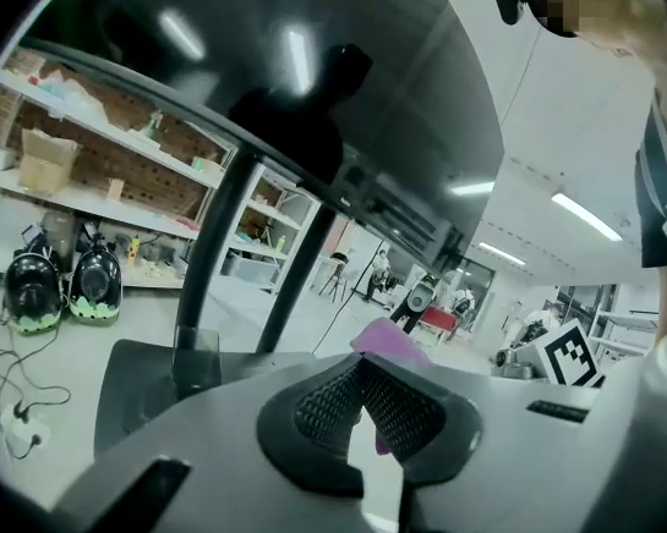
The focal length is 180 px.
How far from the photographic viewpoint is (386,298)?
5417 mm

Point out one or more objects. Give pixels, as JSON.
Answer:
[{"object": "cloth", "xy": [388, 339]}]

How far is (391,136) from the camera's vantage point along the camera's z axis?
0.29 meters

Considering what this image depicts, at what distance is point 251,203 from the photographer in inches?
63.56

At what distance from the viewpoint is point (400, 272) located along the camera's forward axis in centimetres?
578.9

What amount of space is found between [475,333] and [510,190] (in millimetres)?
4017

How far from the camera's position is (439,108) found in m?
0.31

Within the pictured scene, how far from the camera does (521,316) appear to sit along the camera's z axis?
3.43 metres

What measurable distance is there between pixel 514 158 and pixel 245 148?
8.822 feet

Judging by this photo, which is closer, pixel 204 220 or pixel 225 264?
pixel 204 220

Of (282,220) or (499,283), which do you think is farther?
(499,283)

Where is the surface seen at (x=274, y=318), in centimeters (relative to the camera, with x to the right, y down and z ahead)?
(-14.7, 12.8, 44.6)

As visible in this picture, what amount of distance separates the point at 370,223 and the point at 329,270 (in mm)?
3877

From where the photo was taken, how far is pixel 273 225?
2613 mm

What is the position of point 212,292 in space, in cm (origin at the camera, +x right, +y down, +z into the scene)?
(-82.0, 17.6, 115.2)

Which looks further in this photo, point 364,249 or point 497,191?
point 364,249

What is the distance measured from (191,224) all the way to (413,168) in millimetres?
1817

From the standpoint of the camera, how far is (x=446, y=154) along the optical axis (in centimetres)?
38.1
